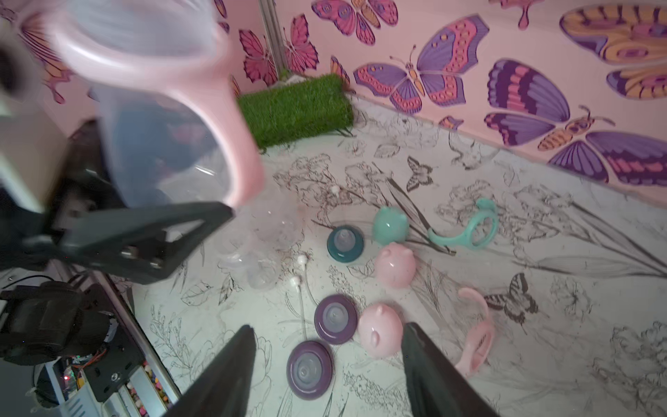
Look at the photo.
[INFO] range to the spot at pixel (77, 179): 5.7 inches
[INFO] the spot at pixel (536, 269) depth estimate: 15.3 inches
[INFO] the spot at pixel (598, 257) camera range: 15.3 inches
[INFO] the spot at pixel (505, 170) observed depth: 19.6 inches
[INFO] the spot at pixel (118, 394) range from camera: 14.4 inches
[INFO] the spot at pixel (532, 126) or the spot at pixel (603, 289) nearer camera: the spot at pixel (603, 289)
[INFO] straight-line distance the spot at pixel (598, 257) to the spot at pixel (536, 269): 4.1 inches
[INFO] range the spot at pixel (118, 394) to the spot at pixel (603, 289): 30.3 inches
